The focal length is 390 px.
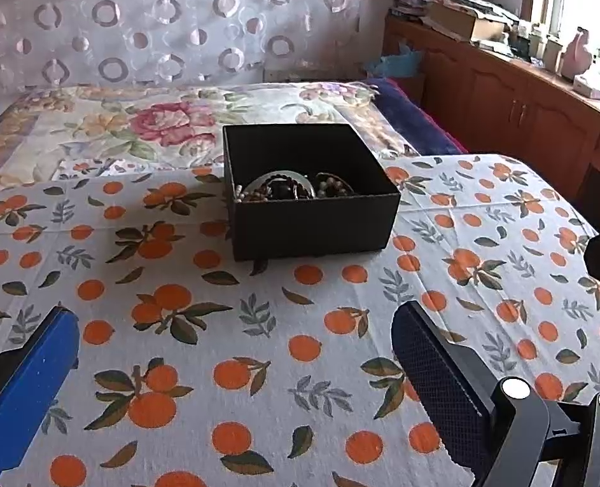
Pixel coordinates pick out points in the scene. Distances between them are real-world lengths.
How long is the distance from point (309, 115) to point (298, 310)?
103.8 centimetres

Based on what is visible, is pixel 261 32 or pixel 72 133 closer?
pixel 72 133

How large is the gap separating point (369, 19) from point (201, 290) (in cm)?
226.5

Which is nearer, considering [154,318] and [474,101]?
[154,318]

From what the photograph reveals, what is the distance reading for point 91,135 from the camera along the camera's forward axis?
0.998 metres

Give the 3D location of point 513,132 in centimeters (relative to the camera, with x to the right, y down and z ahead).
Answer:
(91.2, -42.5, 141.7)

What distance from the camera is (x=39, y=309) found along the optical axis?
234mm

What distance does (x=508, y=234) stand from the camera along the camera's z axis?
14.23 inches

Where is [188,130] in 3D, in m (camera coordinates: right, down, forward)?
(-0.320, -0.325, 1.064)

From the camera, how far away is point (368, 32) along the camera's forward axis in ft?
6.798

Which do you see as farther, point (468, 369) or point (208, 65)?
point (208, 65)

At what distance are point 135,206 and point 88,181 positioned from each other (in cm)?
7.6

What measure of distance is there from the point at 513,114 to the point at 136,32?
1866 millimetres

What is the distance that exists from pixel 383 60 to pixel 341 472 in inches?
75.56

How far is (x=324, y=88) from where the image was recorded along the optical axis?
4.593 ft

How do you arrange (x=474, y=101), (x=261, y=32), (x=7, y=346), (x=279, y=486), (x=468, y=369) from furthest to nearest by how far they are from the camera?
(x=261, y=32), (x=474, y=101), (x=7, y=346), (x=279, y=486), (x=468, y=369)

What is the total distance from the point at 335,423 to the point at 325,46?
7.248ft

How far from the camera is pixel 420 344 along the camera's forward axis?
99 mm

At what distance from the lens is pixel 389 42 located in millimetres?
2100

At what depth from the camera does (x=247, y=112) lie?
3.854ft

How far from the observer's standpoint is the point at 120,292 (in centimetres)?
26.1

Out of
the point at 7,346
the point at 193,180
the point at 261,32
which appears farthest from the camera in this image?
the point at 261,32

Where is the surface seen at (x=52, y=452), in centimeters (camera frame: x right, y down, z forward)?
(-12.9, 12.3, 16.3)
